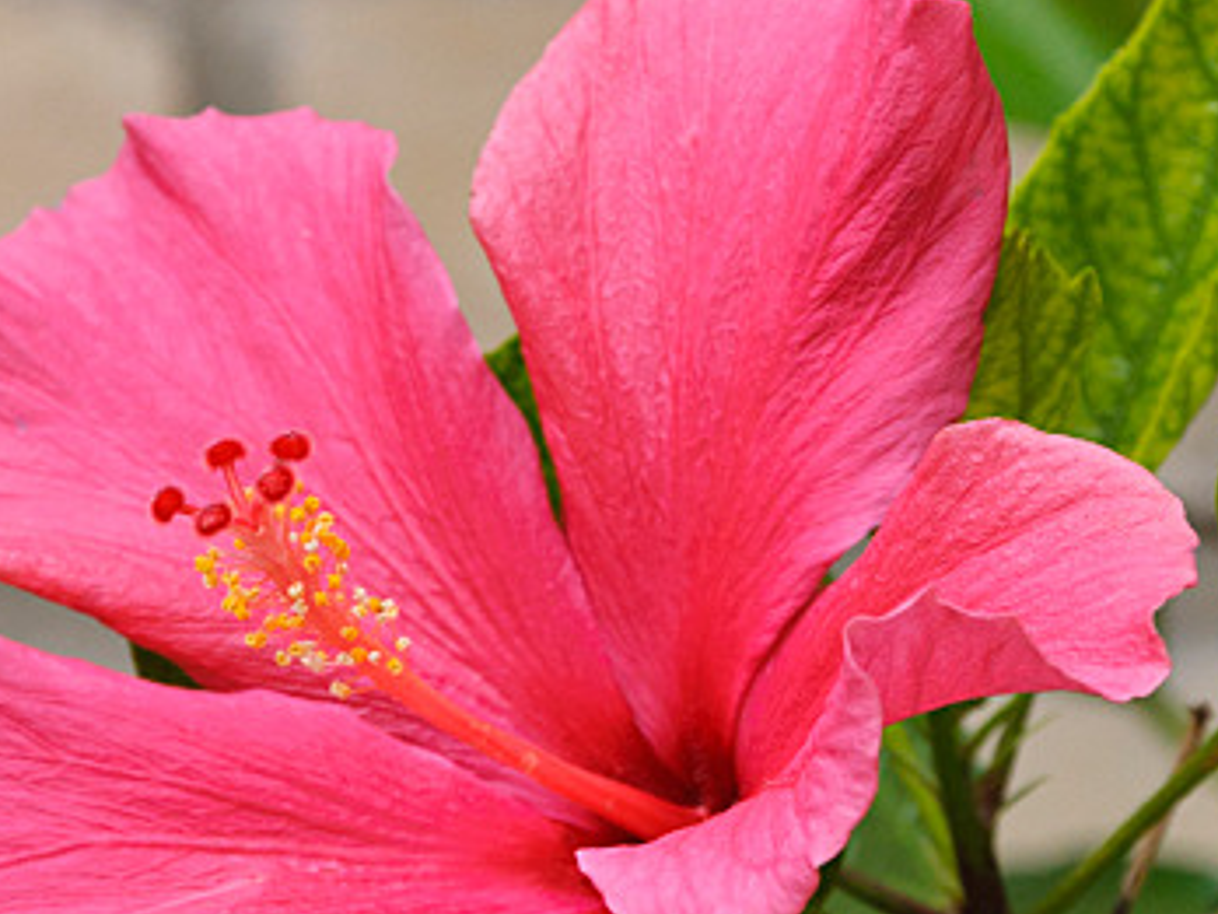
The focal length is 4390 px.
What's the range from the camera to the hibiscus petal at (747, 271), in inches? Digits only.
14.1
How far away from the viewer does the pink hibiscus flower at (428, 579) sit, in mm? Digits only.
379
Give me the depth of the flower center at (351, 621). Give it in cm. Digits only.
36.7
